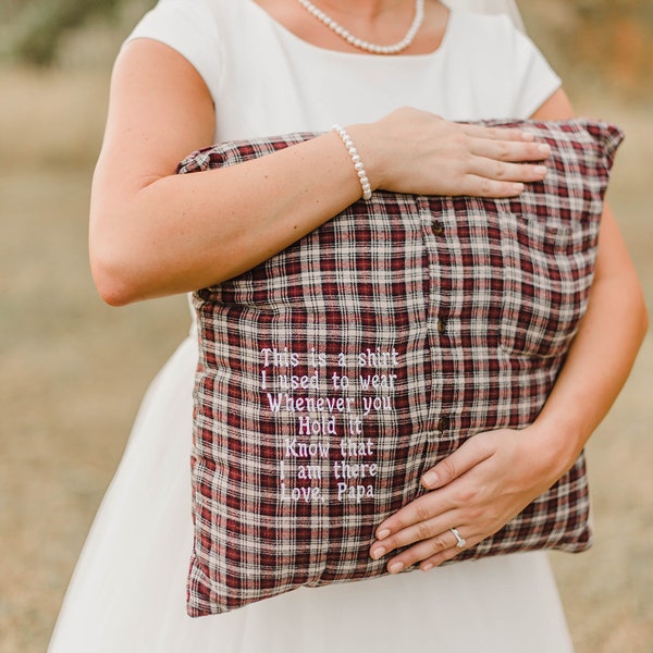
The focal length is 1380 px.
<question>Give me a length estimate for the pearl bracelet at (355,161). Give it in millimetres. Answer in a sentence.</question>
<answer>A ruler laid along the pearl bracelet at (355,161) would read about 67 mm.</answer>
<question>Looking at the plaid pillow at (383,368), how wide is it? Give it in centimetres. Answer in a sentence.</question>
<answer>The physical width of the plaid pillow at (383,368) comes out to 47.7 cm.</answer>
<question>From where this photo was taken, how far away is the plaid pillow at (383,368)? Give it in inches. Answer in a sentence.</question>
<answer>In this image, the depth of the plaid pillow at (383,368) is roughly 46.6 in.</answer>
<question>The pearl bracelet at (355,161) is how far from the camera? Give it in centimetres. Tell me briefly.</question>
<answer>The pearl bracelet at (355,161) sits 119.9 cm from the camera.</answer>
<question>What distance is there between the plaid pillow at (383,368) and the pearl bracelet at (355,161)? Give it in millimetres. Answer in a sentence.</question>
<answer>The pearl bracelet at (355,161) lies at a distance from the plaid pillow at (383,368) of about 182 mm.</answer>
